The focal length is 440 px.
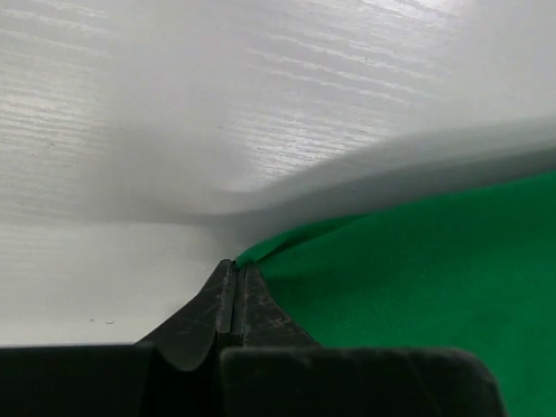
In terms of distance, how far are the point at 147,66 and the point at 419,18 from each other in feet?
0.281

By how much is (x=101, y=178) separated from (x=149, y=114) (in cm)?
2.8

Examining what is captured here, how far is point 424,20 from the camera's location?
0.141 metres

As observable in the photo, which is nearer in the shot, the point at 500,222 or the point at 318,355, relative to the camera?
the point at 318,355

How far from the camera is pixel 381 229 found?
161 mm

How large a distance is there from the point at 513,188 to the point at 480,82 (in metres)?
0.039

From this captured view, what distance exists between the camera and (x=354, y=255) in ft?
0.546

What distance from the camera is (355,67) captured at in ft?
0.473

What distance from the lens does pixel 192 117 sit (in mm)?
141

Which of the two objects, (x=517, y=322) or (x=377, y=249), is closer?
(x=377, y=249)

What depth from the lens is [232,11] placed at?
0.128 m

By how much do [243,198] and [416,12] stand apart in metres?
0.082

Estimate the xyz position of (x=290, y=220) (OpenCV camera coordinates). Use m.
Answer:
(0.005, 0.005, 0.169)

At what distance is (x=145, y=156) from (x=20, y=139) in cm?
3.8

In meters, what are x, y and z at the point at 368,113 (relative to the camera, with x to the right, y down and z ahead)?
(0.031, -0.032, 0.153)

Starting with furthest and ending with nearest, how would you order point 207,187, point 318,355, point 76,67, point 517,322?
point 517,322 → point 207,187 → point 76,67 → point 318,355

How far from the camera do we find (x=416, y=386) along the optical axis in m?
0.032

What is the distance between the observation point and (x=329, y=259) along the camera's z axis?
16.7 centimetres

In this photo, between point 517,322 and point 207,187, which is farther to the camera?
point 517,322

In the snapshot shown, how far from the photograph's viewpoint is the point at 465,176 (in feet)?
0.575

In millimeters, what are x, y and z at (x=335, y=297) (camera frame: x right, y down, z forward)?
(23, 36, 177)

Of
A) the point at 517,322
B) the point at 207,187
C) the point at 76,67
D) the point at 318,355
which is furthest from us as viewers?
the point at 517,322
